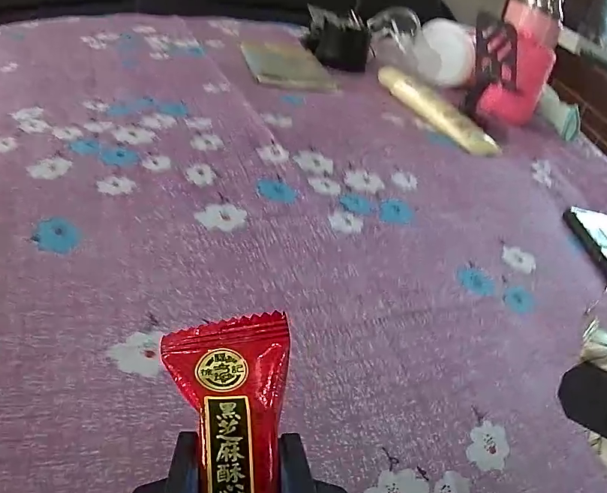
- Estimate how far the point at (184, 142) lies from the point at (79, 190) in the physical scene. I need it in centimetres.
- 8.3 cm
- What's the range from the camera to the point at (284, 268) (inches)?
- 8.7 in
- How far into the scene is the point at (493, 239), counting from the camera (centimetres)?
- 29.1 cm
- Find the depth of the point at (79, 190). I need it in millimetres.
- 238 mm
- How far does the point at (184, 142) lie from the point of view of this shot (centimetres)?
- 29.5 cm
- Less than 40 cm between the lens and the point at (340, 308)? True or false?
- True
